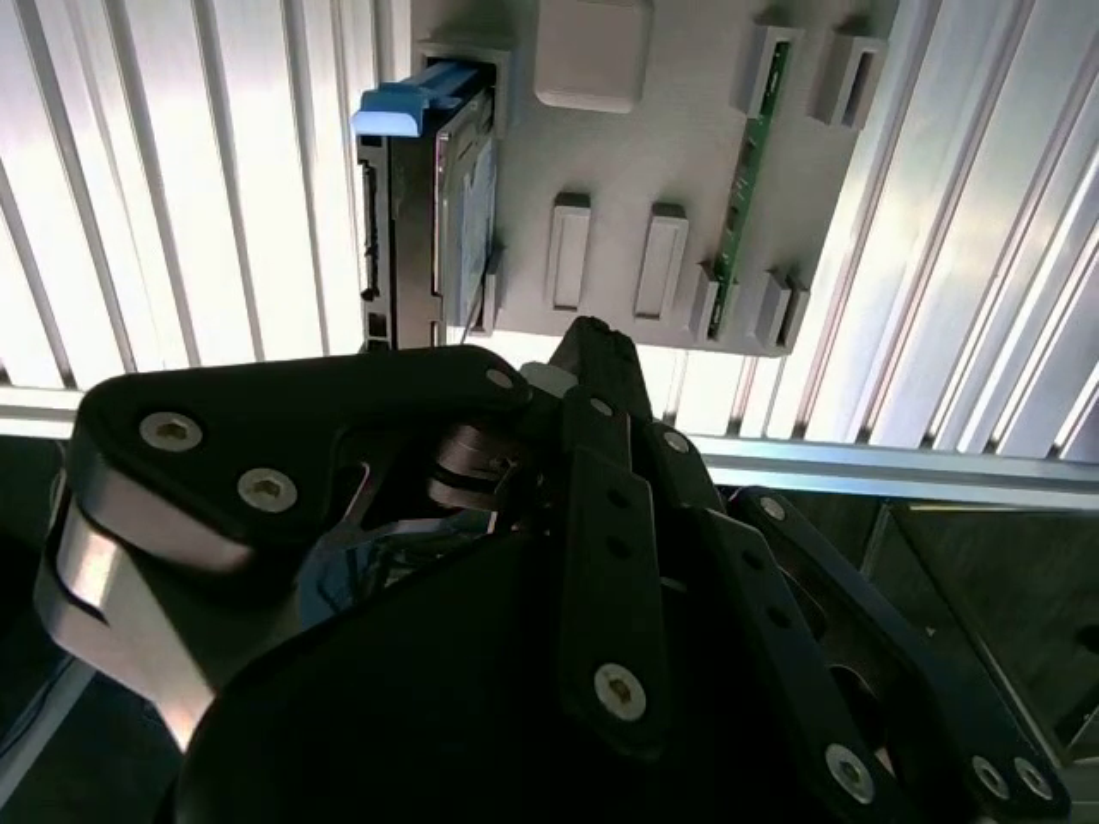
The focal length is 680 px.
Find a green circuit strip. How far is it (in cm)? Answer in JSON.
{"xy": [758, 127], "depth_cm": 29.6}
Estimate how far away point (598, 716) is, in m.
0.063
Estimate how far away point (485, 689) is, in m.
0.069
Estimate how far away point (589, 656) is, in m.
0.069
